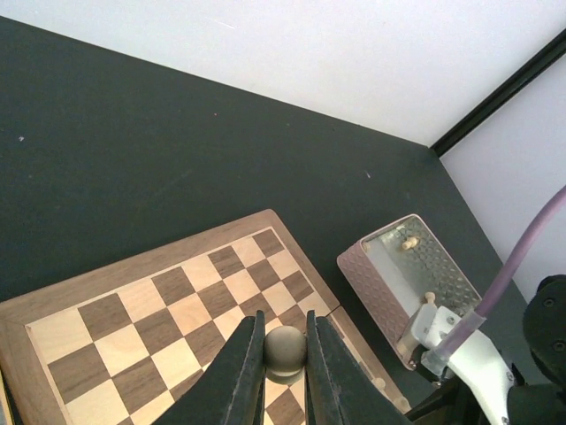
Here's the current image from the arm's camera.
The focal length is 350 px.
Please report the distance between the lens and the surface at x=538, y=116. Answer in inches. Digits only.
29.4

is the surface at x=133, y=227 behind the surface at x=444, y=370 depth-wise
Yep.

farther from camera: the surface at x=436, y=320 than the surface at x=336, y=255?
Nope.

